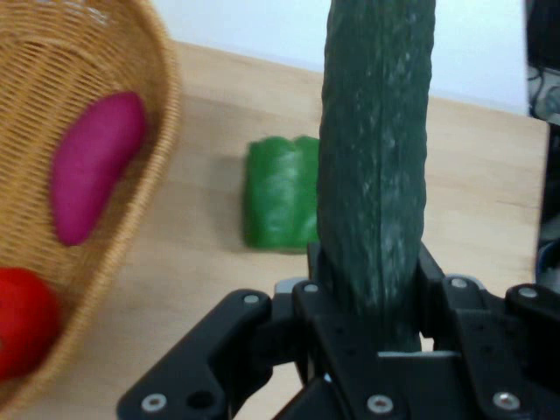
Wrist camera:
Prompt: Which is nearer to the camera, would you say: the magenta vegetable seen at (93, 166) or the cucumber seen at (378, 148)?
Response: the cucumber

Prompt: Which of these is closer to the viewer: the basket seen at (131, 52) or the green pepper seen at (281, 194)?
Response: the green pepper

Prompt: How much farther from the viewer is the point at (27, 203) than the point at (325, 187)?
Response: approx. 22.1 cm

Prompt: What's the camera's distance to the point at (430, 275)?
Response: approx. 15.9 cm

Prompt: Estimate how far from the lens the point at (93, 178) is.
Response: approx. 36.3 cm

